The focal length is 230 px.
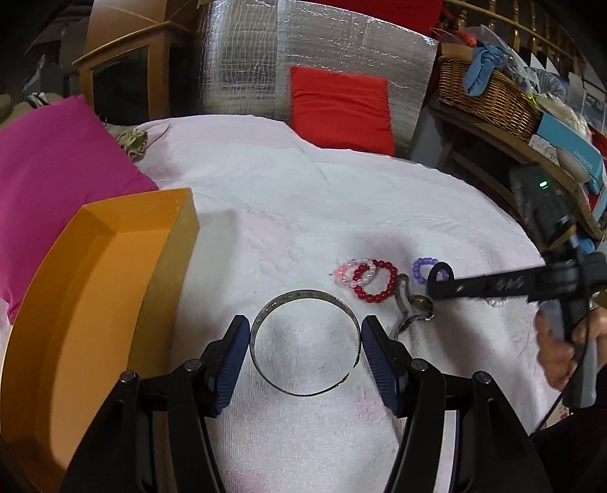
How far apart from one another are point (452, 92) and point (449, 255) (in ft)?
2.480

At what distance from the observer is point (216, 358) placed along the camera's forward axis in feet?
0.255

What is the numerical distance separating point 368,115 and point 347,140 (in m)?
0.162

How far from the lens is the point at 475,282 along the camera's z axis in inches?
5.94

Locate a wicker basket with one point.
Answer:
[486, 91]

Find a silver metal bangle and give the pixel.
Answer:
[305, 343]

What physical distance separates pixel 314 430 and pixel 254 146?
0.528m

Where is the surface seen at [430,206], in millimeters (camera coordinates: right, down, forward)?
(263, -110, 419)

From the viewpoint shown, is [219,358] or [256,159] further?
[256,159]

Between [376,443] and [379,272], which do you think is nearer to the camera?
[376,443]

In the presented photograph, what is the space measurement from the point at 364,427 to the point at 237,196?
1.177 feet

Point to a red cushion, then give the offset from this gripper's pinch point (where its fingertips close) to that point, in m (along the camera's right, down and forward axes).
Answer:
(342, 110), offset (0.141, -0.572, 0.576)

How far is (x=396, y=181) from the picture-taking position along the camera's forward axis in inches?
19.17

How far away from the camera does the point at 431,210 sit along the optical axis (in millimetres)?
407

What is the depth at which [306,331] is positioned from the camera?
0.207m

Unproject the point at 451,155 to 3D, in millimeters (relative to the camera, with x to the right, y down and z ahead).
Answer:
(796, -559, 974)

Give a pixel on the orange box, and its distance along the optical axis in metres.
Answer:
(114,281), 0.209 metres

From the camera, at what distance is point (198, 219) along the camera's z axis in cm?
30.4

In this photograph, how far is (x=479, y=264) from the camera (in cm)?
30.4

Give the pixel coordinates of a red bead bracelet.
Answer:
(376, 281)

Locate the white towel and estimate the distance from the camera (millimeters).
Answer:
(304, 190), 396 millimeters

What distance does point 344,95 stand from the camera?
0.710m

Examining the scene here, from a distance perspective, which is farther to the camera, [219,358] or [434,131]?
[434,131]
